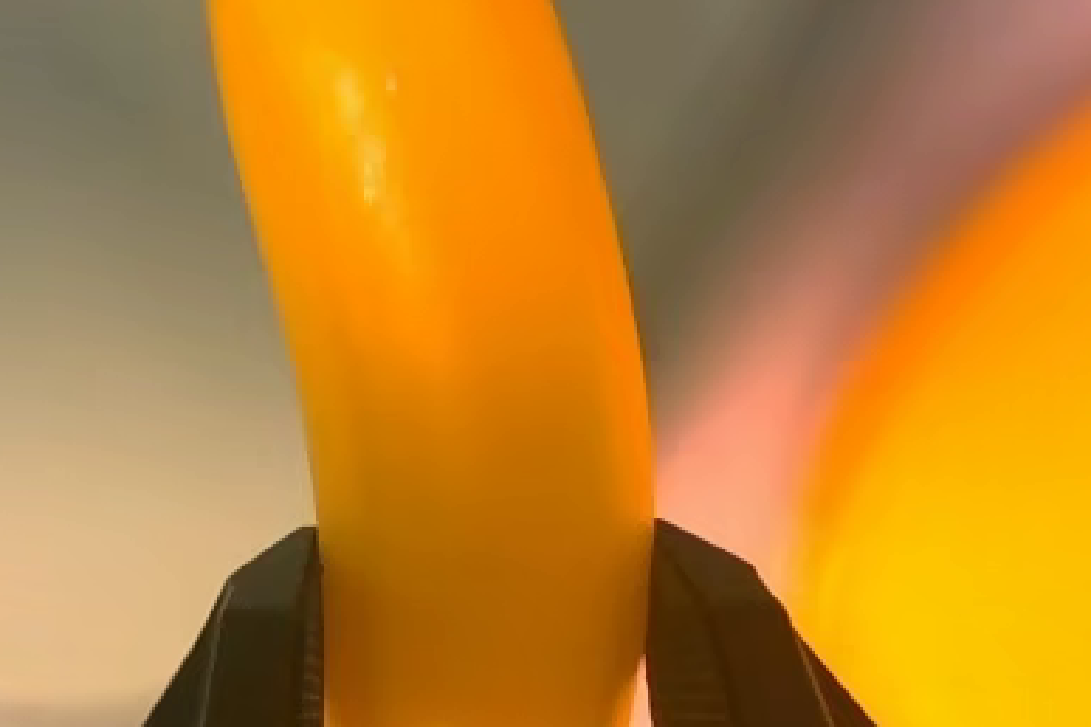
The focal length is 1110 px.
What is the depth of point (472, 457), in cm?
10.8
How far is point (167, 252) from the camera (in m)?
0.172
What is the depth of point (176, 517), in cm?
18.8
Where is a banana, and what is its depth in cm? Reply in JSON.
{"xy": [393, 66], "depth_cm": 9.9}
